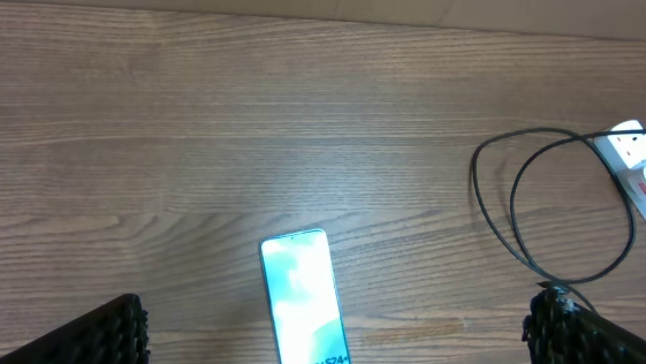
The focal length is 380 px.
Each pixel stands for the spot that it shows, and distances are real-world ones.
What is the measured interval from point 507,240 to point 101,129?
1.667ft

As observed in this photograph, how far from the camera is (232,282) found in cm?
41.4

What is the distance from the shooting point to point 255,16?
1.589 feet

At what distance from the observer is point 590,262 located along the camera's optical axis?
19.18 inches

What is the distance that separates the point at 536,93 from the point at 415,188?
238mm

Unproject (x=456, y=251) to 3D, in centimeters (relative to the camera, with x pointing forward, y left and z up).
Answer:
(46.1, -16.6, -8.6)

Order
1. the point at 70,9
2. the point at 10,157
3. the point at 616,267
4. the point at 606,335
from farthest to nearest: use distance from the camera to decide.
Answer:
1. the point at 616,267
2. the point at 70,9
3. the point at 10,157
4. the point at 606,335

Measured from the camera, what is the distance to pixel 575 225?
494mm

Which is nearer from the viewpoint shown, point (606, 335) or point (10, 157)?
point (606, 335)

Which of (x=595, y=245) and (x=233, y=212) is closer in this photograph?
(x=233, y=212)

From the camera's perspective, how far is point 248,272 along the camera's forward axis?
41.9 centimetres

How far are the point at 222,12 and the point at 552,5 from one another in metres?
0.433

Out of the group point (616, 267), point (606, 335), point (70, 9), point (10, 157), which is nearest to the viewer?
point (606, 335)

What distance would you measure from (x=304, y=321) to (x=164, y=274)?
0.528ft

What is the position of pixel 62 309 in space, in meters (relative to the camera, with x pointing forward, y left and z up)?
(0.384, 0.268, -0.131)

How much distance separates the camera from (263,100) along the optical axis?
46.2 cm

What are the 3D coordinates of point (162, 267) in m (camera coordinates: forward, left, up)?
(0.406, 0.174, -0.093)

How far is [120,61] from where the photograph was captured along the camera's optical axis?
0.445m

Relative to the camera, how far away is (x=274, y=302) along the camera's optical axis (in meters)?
0.410

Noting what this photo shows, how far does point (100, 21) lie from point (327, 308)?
1.425 feet

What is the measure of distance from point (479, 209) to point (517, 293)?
114mm

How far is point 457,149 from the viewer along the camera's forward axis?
0.490 meters

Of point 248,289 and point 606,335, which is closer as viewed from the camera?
point 606,335
